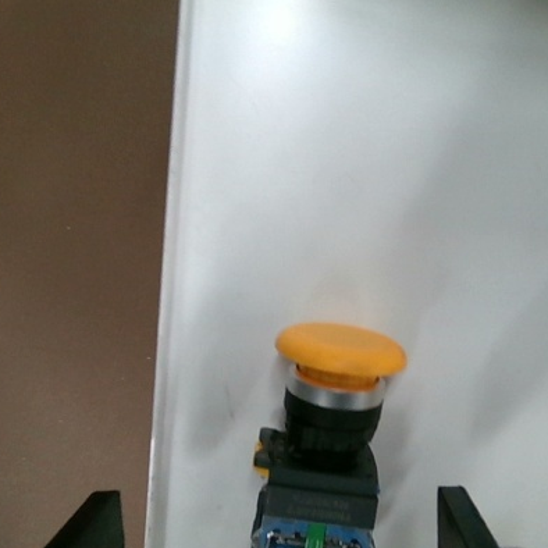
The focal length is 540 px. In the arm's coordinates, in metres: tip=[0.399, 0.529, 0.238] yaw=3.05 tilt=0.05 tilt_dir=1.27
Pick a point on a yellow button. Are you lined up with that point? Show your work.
Yellow button: at (333, 441)
Where the gripper would land: (280, 496)
Gap right in the picture ≈ 0.017 m
Gap up in the picture ≈ 0.017 m
Picture right, in the arm's axes = (cos(yaw), sin(yaw)) = (cos(3.05), sin(3.05)) = (-0.996, 0.091)
Picture up, in the arm's axes = (-sin(yaw), cos(yaw)) = (-0.091, -0.996)
Move = gap right · picture right + gap up · picture up = 0.017 · (-0.996, 0.091) + 0.017 · (-0.091, -0.996) = (-0.018, -0.015) m
New position = tip + move = (0.399, 0.529) + (-0.018, -0.015) = (0.381, 0.514) m
Length of the move = √((-0.018)² + (-0.015)²) = 0.023 m
Lined up (within 0.02 m)? 0.023 ≥ 0.02, so no
